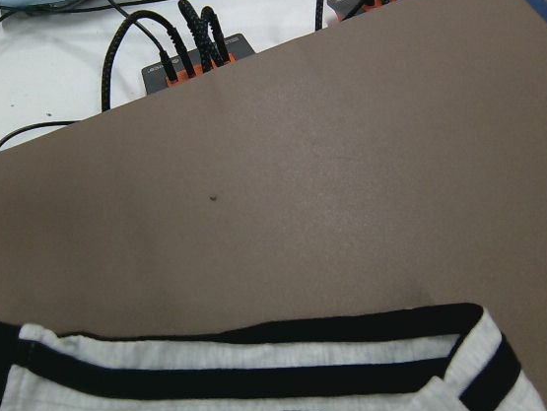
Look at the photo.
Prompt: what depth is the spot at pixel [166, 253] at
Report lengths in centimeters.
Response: 22.0 cm

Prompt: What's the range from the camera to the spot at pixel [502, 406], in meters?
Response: 0.161 m

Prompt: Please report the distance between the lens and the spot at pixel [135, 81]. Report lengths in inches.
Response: 15.8 in

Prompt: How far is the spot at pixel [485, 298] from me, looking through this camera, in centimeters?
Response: 19.8 cm

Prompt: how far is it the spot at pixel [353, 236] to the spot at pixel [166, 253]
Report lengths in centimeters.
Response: 9.0 cm

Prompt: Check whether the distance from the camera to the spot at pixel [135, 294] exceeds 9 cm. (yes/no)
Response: yes

